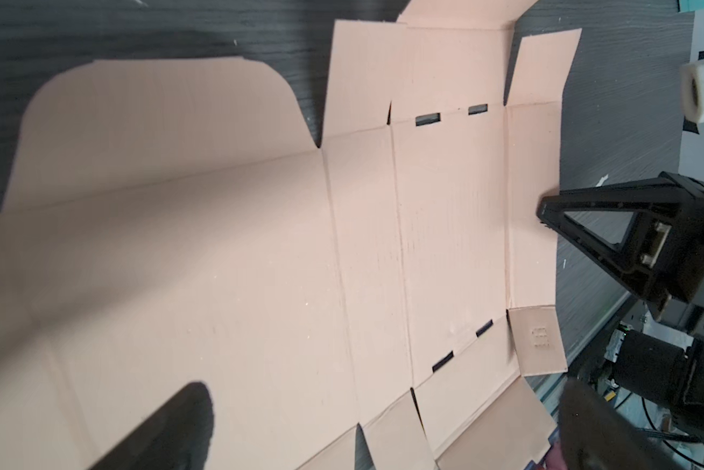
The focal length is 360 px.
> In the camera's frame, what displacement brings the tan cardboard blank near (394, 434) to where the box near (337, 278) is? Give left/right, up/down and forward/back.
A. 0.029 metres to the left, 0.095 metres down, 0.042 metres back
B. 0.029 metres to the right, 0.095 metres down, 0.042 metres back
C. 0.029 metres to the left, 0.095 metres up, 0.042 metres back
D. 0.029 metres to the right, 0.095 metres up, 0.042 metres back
C
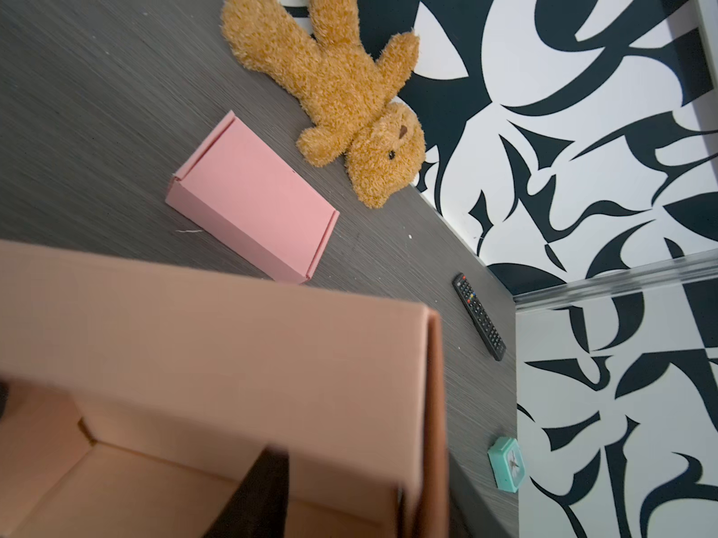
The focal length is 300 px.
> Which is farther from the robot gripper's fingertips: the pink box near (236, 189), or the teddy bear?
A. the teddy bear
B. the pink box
A
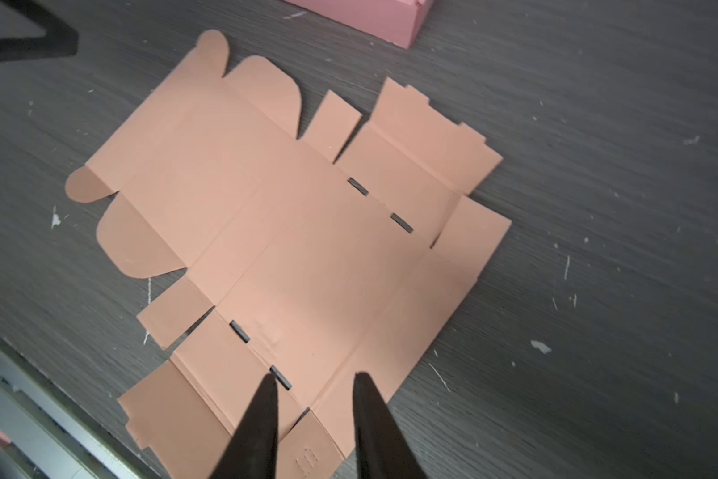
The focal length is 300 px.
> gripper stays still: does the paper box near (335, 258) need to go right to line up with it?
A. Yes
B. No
B
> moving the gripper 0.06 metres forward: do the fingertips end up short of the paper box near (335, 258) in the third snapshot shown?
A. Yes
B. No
A
